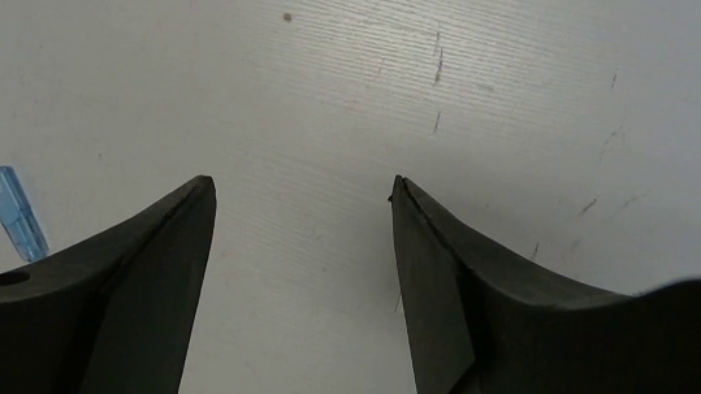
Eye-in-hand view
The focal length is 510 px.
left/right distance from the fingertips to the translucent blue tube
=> Left 260 millimeters
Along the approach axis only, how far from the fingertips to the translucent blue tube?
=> 146 millimeters
